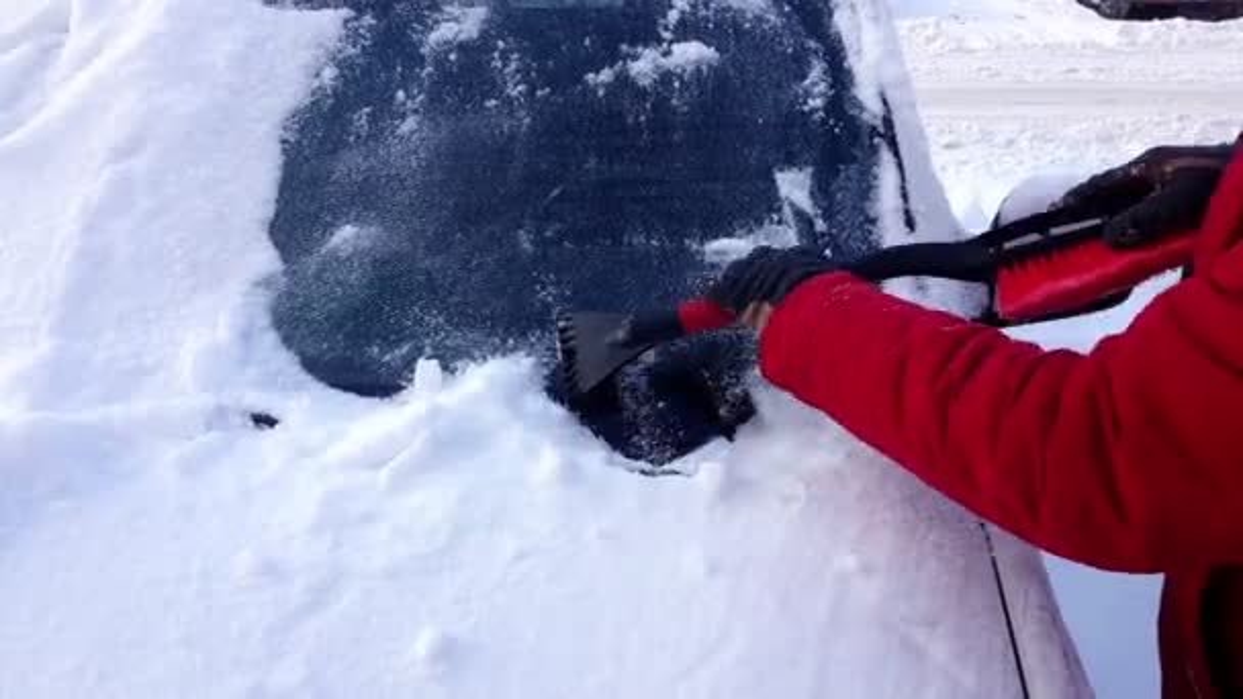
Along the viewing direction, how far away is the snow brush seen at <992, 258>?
Its depth is about 178 cm.
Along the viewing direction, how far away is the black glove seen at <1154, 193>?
Its depth is about 166 cm.
